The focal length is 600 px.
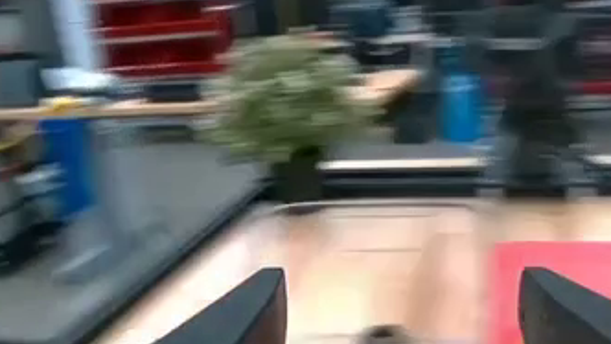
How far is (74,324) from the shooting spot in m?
0.530

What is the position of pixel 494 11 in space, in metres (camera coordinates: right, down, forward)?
(0.184, -0.155, 0.570)

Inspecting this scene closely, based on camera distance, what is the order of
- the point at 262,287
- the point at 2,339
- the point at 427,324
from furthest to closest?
the point at 2,339 → the point at 427,324 → the point at 262,287

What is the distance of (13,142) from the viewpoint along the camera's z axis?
120.74 inches

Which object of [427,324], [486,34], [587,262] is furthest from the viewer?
[486,34]

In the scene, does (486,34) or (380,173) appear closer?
(486,34)

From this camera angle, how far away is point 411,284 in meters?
0.546

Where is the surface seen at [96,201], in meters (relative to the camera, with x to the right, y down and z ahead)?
(-1.101, 0.161, 3.264)

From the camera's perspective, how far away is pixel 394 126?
254.5cm

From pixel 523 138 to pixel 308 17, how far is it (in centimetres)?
439.3

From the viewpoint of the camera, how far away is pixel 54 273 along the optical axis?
310.5 centimetres

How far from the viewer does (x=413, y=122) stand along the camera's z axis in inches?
100.67

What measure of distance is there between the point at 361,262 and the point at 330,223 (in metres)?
0.124

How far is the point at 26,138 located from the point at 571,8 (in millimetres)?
3198

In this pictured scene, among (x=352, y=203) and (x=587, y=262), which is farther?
(x=352, y=203)

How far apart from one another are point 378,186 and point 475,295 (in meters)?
0.310

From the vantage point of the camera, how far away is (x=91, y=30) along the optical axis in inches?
207.46

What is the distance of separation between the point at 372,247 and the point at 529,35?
0.266 meters

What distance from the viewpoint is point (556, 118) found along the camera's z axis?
0.699 meters

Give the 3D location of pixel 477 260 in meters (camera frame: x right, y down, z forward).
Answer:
(0.171, 0.088, 0.576)

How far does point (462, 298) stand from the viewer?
506 millimetres

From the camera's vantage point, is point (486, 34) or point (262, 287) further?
point (486, 34)

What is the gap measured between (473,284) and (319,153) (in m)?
0.283
